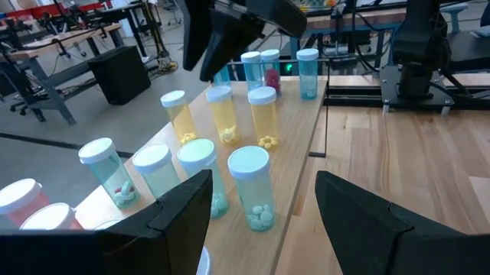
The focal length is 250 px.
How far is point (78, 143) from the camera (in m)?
2.352
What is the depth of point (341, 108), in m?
0.573
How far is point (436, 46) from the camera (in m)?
0.461
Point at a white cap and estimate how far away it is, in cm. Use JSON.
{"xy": [249, 160], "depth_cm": 15.3}
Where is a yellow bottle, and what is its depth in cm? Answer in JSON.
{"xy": [174, 102], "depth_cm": 25.7}
